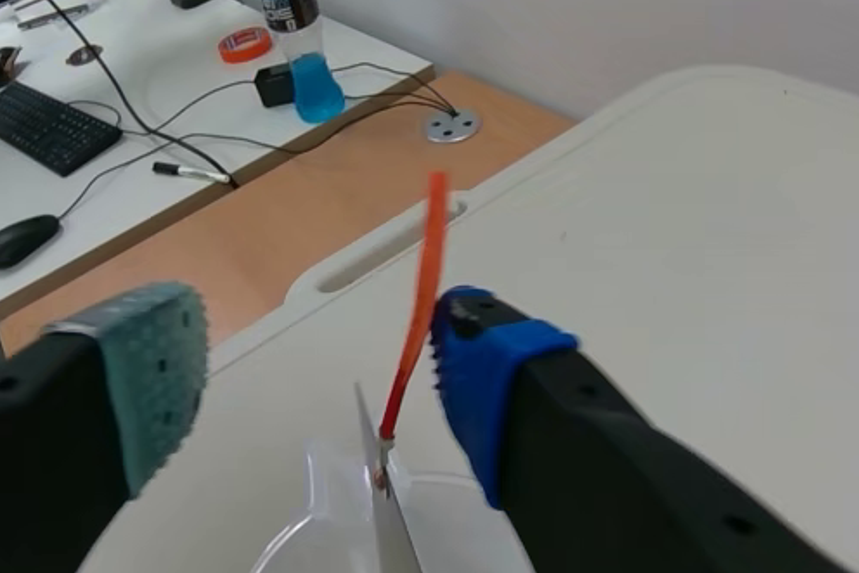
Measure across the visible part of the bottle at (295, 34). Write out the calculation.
True size ≈ 5.6 cm
Edge pixels: (279, 40), (321, 27)
Size in pixels = √((321 − 279)² + (40 − 27)²) = 44 px
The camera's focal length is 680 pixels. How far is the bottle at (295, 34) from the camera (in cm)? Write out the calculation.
Distance from the camera = focal length × true size / size in pixels = 680 × 5.6 / 44 = 86.5 cm
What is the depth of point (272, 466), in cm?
31.3
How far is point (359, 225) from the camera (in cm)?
77.5
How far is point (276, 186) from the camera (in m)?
0.87
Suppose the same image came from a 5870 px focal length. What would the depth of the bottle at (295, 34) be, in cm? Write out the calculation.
Distance from the camera = focal length × true size / size in pixels = 5870 × 5.6 / 44 = 747.1 cm
